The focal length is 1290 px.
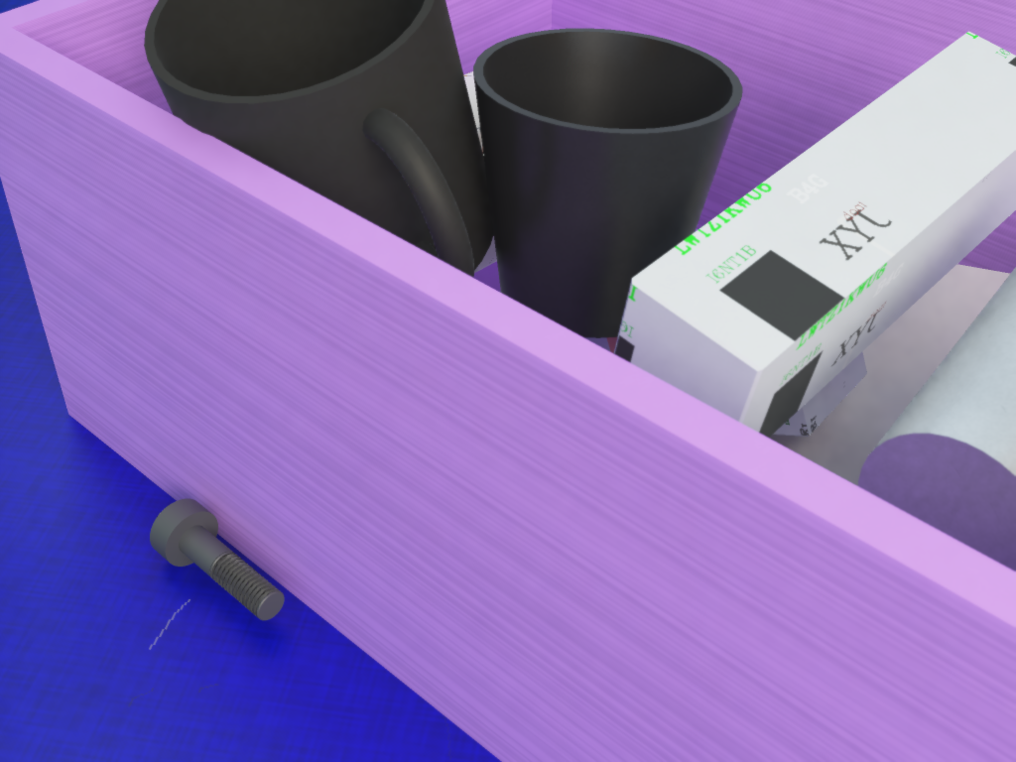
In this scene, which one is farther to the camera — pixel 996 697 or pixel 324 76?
pixel 324 76

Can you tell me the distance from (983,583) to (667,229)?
178 mm

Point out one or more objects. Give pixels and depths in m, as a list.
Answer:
- mug [339,111]: 0.360 m
- bolt [201,547]: 0.456 m

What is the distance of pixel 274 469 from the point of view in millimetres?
422

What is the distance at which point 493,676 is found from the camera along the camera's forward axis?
0.384m

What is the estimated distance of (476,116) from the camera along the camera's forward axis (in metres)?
0.493

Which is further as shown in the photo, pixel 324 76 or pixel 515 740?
pixel 324 76

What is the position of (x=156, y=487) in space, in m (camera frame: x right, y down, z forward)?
(-0.137, 0.042, 0.503)

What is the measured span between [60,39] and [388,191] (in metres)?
0.145

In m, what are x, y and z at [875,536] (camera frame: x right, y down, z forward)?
(0.071, 0.030, 0.250)

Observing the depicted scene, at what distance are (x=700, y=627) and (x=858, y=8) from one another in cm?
31.8

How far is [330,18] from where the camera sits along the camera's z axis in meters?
0.435

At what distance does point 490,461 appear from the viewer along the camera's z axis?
0.328 m

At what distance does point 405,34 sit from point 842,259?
0.446ft

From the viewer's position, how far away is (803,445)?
0.423 meters

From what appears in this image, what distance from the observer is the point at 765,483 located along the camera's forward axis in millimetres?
262

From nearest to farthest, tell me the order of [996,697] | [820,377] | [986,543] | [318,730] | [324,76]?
[996,697] < [986,543] < [820,377] < [318,730] < [324,76]

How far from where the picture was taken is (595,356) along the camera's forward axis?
293 mm
